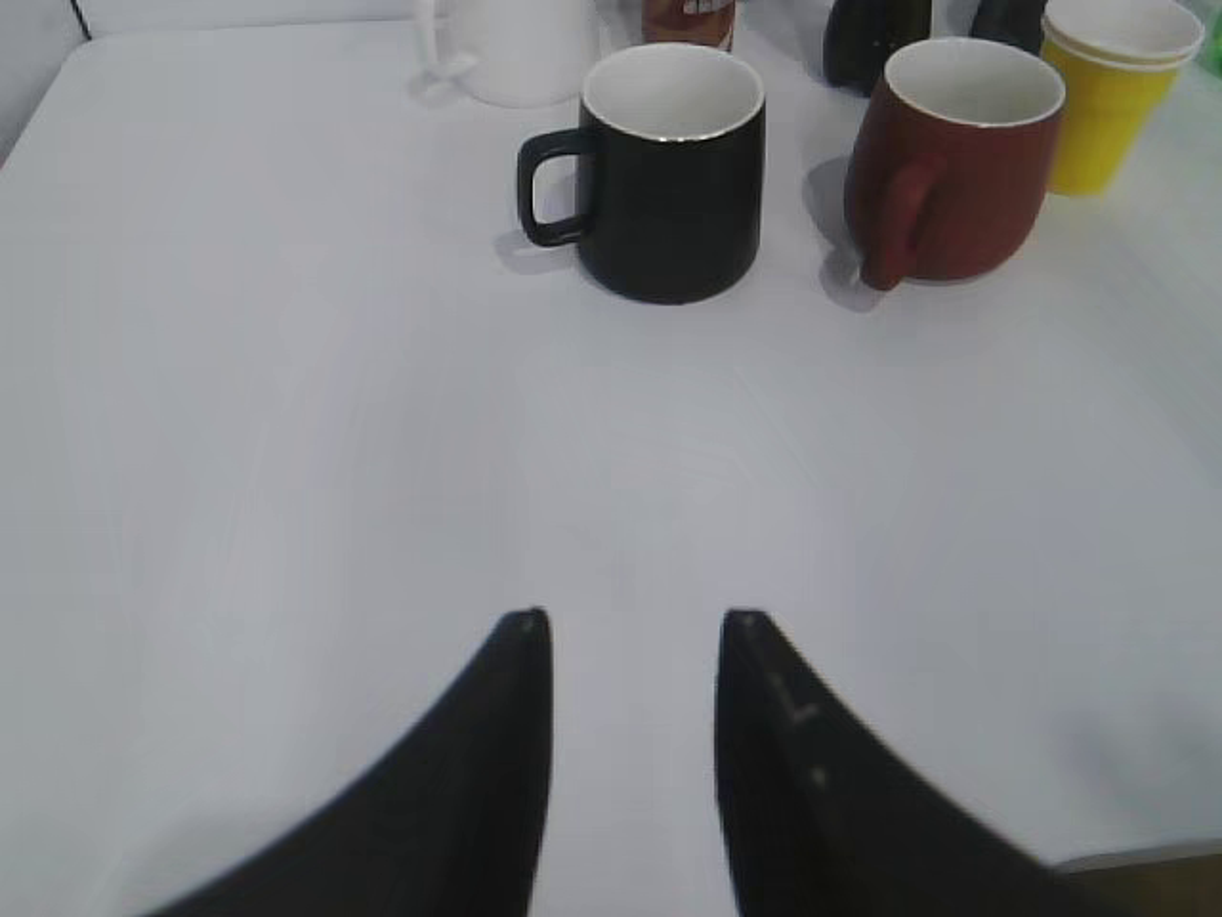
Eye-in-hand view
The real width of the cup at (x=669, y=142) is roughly 107 mm.
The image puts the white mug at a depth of 538 mm.
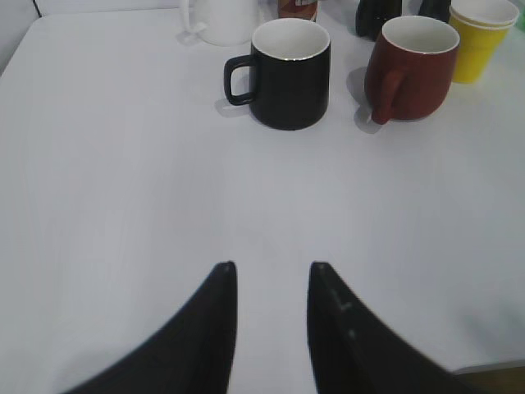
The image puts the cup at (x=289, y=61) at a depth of 380 mm.
